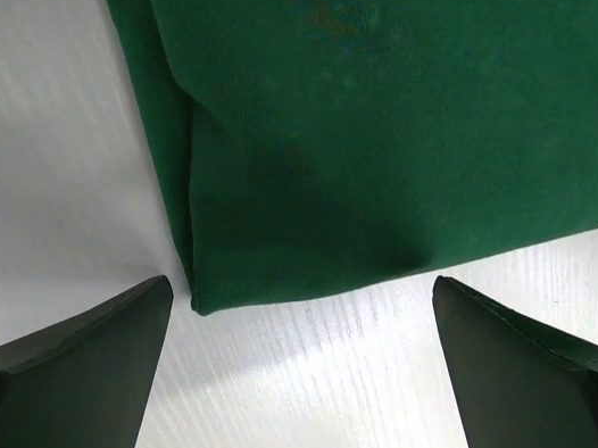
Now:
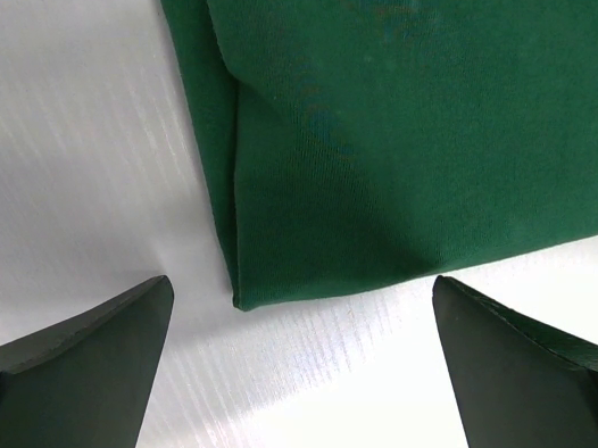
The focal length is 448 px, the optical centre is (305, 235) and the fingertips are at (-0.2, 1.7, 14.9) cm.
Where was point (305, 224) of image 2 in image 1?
[261, 237]
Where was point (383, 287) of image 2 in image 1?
[339, 293]
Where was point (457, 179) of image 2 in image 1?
[413, 192]
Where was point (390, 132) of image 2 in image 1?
[347, 148]
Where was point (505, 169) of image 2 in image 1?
[460, 184]
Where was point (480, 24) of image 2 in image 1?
[441, 41]
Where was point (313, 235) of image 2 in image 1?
[269, 247]
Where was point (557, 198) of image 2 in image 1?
[510, 210]
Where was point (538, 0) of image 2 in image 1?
[501, 15]
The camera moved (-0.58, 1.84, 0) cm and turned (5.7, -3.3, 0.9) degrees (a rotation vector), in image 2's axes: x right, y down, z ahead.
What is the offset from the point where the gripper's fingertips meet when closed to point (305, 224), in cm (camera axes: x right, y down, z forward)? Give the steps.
Match in image 1: (261, 237)
Lens distortion: small
With the camera's turn undone = (261, 237) rotated by (-5.7, 3.3, -0.9) degrees = (287, 282)
Shift in y = 282 - 224 = 58 px
Pixels from centre = 282 - 235 = 47 px
Depth = (focal length × move down - pixels from centre × move ahead) / shift = (448 × 1.84 - 47 × 0) / 58 = (824.32 - 0) / 58 = 824.32 / 58 = 14.2 cm
Right of the camera = (x - centre x) × depth / focal length = (305 - 305) × 14.2 / 448 = 0.0 cm
Down from the camera = (y - centre y) × depth / focal length = (224 - 235) × 14.2 / 448 = -0.3 cm
From the fingertips = (right, down, depth) - fingertips = (0.0, -0.3, 14.2) - (-0.2, 1.7, 14.9) = (0.2, -2.0, -0.7) cm
Is that point where the fingertips would close? no
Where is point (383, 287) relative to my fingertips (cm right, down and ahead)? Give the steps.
Match in image 1: (339, 293)
Lens distortion: small
With the camera's turn undone = (339, 293) rotated by (-5.7, 3.3, -0.9) degrees = (367, 339)
Shift in y = 339 - 287 = 52 px
Pixels from centre = 339 - 235 = 104 px
Depth = (focal length × move down - pixels from centre × move ahead) / shift = (448 × 1.84 - 104 × 0) / 52 = (824.32 - 0) / 52 = 824.32 / 52 = 15.9 cm
Right of the camera = (x - centre x) × depth / focal length = (383 - 305) × 15.9 / 448 = 2.8 cm
Down from the camera = (y - centre y) × depth / focal length = (287 - 235) × 15.9 / 448 = 1.8 cm
From the fingertips = (right, down, depth) - fingertips = (2.8, 1.8, 15.9) - (-0.2, 1.7, 14.9) = (3.0, 0.1, 1.0) cm
Is that point where the fingertips would close? maybe
